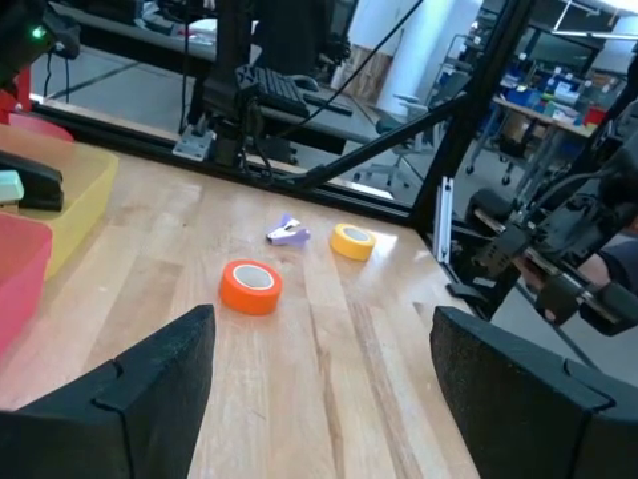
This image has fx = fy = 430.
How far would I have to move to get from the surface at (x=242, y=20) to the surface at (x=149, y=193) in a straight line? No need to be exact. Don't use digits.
two hundred seventy-six millimetres
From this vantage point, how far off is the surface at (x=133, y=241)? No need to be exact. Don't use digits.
four hundred fifty-eight millimetres
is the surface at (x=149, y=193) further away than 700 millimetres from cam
no
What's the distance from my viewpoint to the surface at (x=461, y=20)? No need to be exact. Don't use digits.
four thousand eight hundred fifty-four millimetres
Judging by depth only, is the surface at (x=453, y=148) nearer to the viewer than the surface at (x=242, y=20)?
no
